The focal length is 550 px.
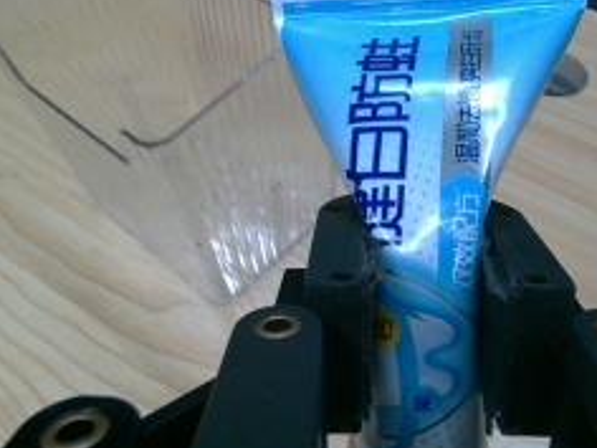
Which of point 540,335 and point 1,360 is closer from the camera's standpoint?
point 540,335

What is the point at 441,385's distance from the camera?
0.09 m

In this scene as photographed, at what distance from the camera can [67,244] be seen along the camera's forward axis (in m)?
0.28

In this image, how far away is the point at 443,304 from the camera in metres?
0.09

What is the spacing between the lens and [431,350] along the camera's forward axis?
0.282 feet

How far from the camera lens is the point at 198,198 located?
0.19m

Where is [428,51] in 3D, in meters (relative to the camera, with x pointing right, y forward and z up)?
(0.022, 0.089, 0.029)

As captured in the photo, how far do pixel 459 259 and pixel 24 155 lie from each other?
292 millimetres

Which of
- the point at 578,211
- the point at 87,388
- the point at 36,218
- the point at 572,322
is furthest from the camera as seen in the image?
the point at 36,218

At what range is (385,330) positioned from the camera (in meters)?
0.09

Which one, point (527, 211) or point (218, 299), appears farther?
point (527, 211)

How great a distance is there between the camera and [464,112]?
0.285 ft

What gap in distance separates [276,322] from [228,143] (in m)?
0.12

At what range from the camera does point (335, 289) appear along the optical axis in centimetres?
7.6

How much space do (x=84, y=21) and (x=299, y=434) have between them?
0.760ft

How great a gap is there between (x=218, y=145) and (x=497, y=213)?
0.11 metres

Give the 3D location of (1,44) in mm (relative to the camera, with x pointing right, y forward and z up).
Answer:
(-107, 216, 66)

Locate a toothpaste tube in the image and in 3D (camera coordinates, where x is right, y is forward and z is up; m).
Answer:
(421,211), at (0.020, 0.087, 0.002)
